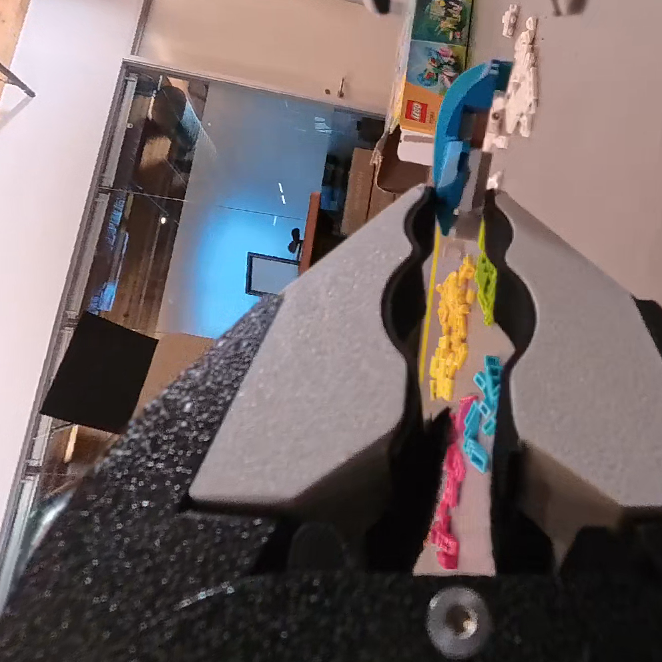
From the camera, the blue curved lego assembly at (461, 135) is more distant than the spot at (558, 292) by 0.031 metres.
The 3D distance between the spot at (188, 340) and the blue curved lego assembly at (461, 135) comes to 1.757 metres.
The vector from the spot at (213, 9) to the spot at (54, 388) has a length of 3.639 metres.
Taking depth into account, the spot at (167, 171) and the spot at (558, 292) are 4.357 metres apart.
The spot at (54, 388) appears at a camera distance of 1.587 metres.
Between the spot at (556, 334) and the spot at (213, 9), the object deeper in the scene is the spot at (213, 9).
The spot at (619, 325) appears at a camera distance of 0.082 metres.
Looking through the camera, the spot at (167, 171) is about 4.117 metres away.
